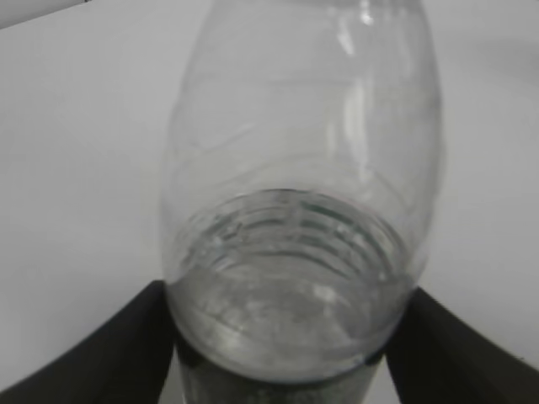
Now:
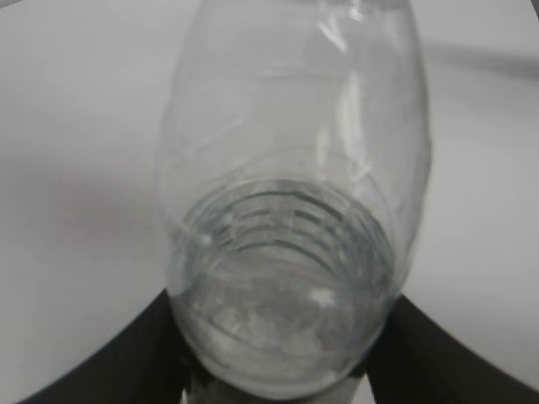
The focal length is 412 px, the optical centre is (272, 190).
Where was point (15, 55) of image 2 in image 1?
[119, 64]
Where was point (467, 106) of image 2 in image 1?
out of view
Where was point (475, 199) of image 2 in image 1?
out of view
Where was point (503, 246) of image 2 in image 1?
out of view
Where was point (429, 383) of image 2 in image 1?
on the gripper
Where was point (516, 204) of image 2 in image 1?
out of view
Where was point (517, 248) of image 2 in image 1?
out of view
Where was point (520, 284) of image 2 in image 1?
out of view
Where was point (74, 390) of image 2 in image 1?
on the gripper
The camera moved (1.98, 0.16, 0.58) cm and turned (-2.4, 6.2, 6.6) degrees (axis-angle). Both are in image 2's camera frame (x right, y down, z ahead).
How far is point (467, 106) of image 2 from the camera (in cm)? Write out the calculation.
In image 1: out of view, so can't triangulate
Depth ~ 31.7 cm
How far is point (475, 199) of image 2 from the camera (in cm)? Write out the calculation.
In image 1: out of view, so can't triangulate
Depth ~ 24.1 cm
